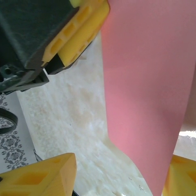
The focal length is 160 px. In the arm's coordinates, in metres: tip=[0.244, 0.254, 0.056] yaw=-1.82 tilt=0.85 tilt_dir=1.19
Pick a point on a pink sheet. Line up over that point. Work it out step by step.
Pink sheet: pixel (149, 89)
Where the gripper would land: (161, 132)
Offset right in the image ≈ -0.014 m
Offset up in the image ≈ 0.031 m
Image right, in the arm's axes = (cos(yaw), sin(yaw)) = (cos(-1.82), sin(-1.82)) = (-0.247, -0.969)
Image up, in the arm's axes = (-sin(yaw), cos(yaw)) = (0.969, -0.247)
Move = offset right × image right + offset up × image up = -0.014 × (-0.247, -0.969) + 0.031 × (0.969, -0.247) = (0.033, 0.006) m
Goal = tip + move = (0.244, 0.254) + (0.033, 0.006) = (0.277, 0.260) m
Distance to move = √(0.033² + 0.006²) = 0.034 m
Lined up already (within 0.02 m)? 0.034 ≥ 0.02, so no
